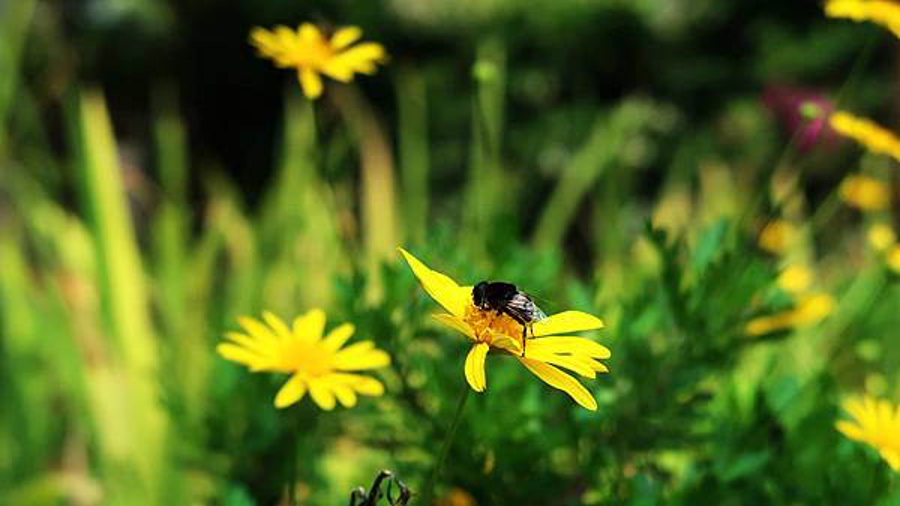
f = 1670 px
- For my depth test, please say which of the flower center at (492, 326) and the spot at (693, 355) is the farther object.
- the spot at (693, 355)
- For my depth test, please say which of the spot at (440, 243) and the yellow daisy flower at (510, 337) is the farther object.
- the spot at (440, 243)
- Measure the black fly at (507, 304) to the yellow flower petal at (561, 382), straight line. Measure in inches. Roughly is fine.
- 1 inch
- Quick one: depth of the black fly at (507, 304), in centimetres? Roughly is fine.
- 30 centimetres
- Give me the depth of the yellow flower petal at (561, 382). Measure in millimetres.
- 278 millimetres
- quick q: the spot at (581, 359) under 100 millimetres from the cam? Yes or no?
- no
